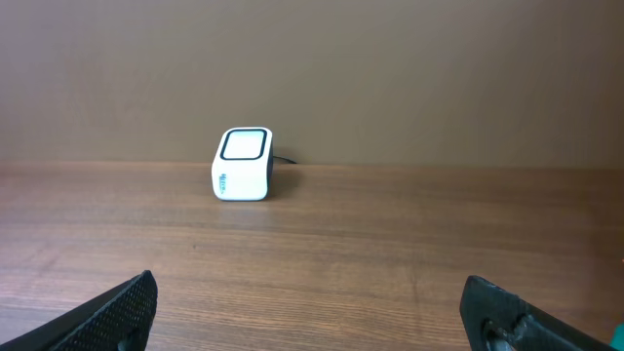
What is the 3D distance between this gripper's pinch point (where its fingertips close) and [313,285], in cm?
26.9

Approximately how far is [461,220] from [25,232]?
63.2 cm

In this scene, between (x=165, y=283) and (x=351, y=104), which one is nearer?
(x=165, y=283)

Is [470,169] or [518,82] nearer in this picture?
[518,82]

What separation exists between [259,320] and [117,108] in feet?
1.81

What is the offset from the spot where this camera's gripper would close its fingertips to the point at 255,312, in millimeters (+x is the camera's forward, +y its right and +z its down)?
(223, -53, 104)

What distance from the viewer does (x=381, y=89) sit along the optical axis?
56.7 centimetres

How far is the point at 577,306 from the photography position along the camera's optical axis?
31.1 centimetres

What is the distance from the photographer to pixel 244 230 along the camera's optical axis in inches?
17.52

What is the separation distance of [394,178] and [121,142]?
0.57m

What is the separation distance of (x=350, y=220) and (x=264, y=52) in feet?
1.09

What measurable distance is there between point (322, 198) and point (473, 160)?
0.32 metres

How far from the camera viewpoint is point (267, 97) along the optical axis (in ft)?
1.96

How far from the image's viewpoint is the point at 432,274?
35.7cm

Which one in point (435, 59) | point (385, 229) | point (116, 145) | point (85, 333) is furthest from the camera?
point (116, 145)

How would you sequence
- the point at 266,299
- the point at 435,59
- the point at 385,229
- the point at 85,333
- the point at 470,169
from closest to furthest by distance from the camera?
the point at 85,333 → the point at 266,299 → the point at 385,229 → the point at 435,59 → the point at 470,169

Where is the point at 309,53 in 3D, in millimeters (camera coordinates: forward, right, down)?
(554, 1, -213)

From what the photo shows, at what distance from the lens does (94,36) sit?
0.58 meters

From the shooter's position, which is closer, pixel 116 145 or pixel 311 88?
pixel 311 88

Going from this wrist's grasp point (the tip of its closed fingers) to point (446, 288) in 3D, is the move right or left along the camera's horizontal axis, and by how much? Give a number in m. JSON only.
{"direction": "right", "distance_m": 0.147}

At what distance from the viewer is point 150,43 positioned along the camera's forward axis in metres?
0.58

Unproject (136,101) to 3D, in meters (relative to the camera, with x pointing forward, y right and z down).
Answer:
(0.630, -0.347, -0.145)

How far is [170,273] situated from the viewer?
0.37 m

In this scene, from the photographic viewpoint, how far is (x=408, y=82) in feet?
1.83

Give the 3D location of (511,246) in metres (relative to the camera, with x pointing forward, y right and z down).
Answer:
(0.396, 0.255, 0.090)

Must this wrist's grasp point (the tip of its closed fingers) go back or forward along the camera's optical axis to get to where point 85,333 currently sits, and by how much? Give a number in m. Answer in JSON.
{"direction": "back", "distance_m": 0.029}

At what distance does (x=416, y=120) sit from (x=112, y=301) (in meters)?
0.58
